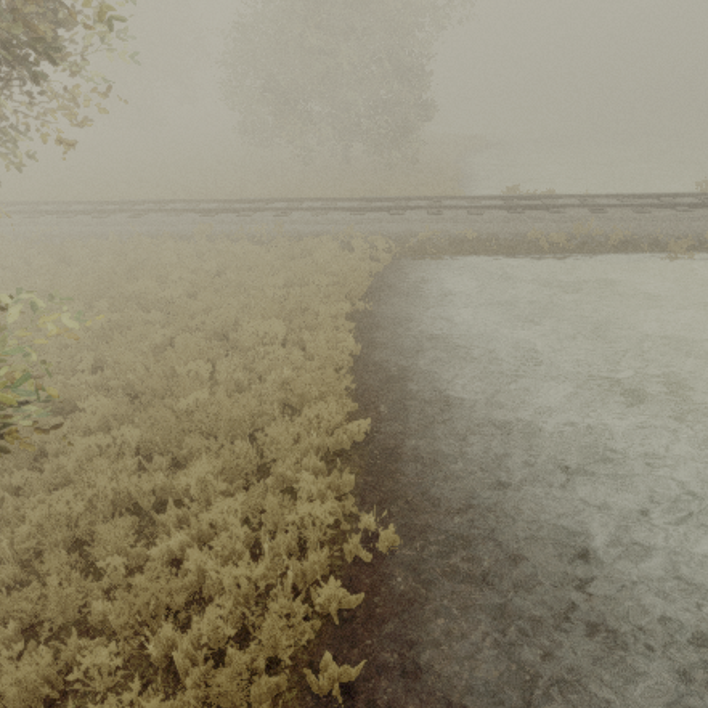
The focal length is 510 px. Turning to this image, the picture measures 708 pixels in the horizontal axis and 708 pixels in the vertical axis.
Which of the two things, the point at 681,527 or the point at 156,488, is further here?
the point at 156,488

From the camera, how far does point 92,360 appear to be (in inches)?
420

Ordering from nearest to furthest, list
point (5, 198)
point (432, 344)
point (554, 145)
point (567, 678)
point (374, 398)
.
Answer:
point (567, 678)
point (374, 398)
point (432, 344)
point (5, 198)
point (554, 145)

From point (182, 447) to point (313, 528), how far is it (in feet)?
9.10

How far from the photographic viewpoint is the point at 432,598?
5.79m

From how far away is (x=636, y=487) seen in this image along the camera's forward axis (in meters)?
6.99

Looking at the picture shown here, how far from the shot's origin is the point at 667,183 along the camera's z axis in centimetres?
2506

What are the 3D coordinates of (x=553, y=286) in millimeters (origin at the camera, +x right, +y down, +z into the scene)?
(5513, -1868, 13620)

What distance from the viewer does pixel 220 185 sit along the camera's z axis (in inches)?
1027

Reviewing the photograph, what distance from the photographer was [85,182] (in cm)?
2860

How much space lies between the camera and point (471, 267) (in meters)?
15.1

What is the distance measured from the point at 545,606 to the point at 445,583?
1101mm

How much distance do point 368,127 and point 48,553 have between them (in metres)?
24.5

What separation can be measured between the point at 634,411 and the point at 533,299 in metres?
4.98

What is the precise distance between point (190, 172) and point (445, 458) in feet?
91.5

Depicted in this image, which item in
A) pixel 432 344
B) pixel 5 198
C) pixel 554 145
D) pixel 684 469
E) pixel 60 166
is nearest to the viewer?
pixel 684 469

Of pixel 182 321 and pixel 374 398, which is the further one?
pixel 182 321

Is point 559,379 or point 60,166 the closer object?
point 559,379

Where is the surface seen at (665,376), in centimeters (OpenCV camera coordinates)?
(605, 43, 947)

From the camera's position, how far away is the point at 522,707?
15.6ft

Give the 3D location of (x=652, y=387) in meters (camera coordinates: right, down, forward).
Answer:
(5.59, 0.63, 9.16)
